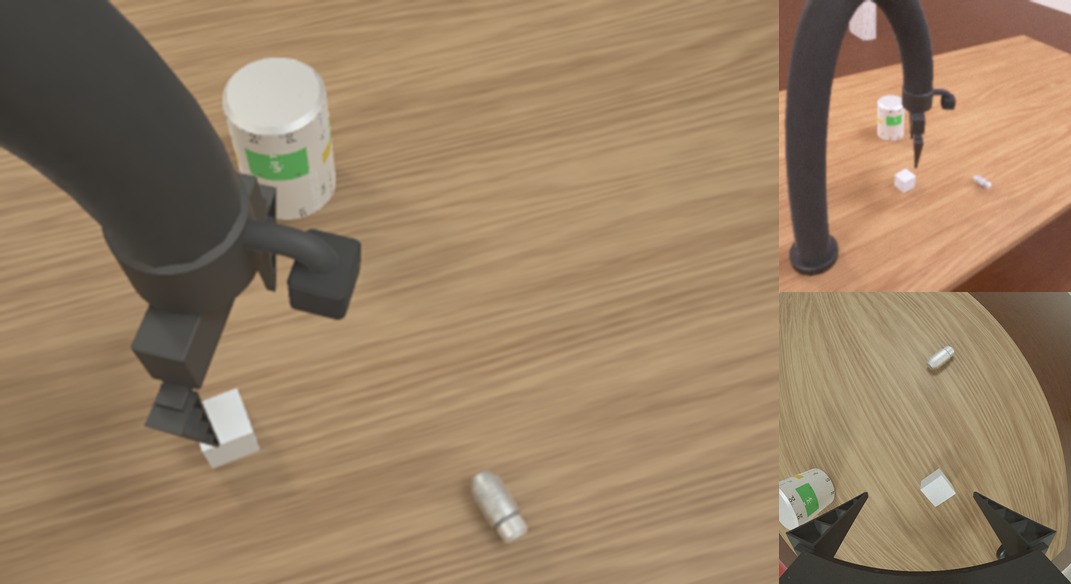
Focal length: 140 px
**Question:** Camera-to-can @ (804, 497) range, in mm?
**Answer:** 139

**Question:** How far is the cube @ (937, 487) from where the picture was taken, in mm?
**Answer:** 181

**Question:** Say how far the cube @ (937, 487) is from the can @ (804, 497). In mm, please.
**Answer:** 189

